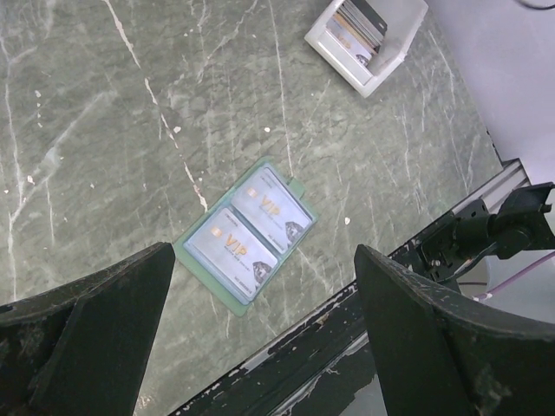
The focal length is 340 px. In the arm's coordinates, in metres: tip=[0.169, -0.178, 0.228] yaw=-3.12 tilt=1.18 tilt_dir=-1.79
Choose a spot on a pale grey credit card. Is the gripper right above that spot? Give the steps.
Pale grey credit card: pixel (263, 199)
Going straight down, the gripper lands at: (172, 276)
Gap right in the picture: about 0.092 m
Gap up in the picture: about 0.087 m
Picture right, in the arm's axes = (cos(yaw), sin(yaw)) = (cos(-3.12), sin(-3.12)) = (-1.000, -0.022)
Picture up, in the arm's axes = (-sin(yaw), cos(yaw)) = (0.022, -1.000)
Move = gap right * picture right + gap up * picture up = 0.092 * (-1.000, -0.022) + 0.087 * (0.022, -1.000) = (-0.090, -0.089) m
Target = tip + move = (0.169, -0.178) + (-0.090, -0.089) = (0.079, -0.267) m
Distance to move = sqrt((-0.090)^2 + (-0.089)^2) = 0.127 m
Lined up (within 0.02 m)? 0.127 >= 0.02, so no
